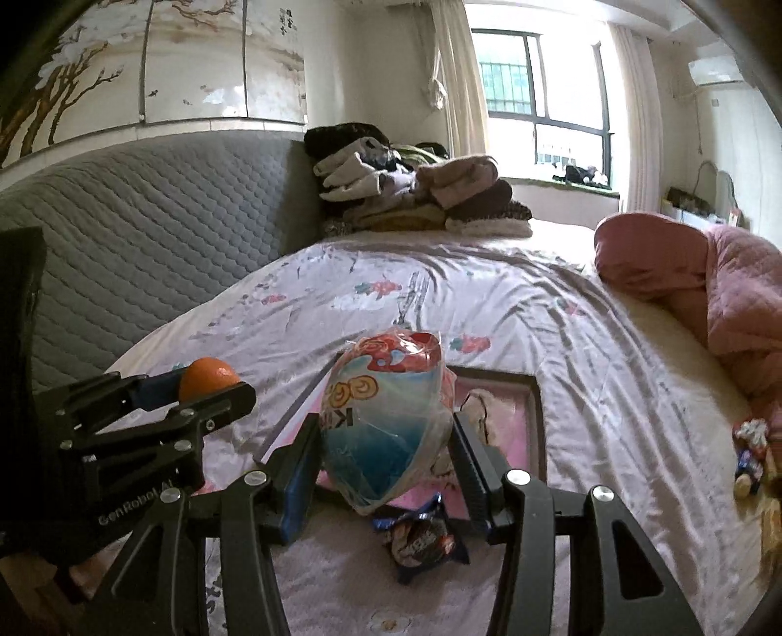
How broad is the snack bag @ (386, 407) in m? Leave out the unit.
Answer: 0.044
Tell me the distance from the viewpoint to the snack bag @ (386, 407). Measure in m. Leave out the unit.
Answer: 0.088
